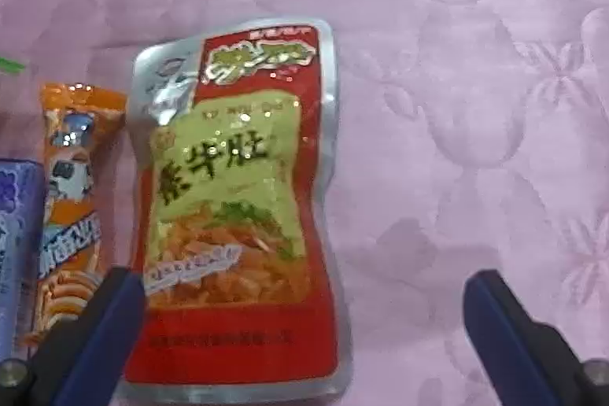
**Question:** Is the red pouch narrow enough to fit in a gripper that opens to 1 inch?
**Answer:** No

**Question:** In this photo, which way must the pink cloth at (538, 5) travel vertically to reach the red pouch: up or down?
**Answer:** Down

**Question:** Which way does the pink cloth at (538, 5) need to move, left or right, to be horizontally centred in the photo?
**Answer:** Left

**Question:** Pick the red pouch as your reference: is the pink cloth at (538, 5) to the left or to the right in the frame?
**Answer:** Right

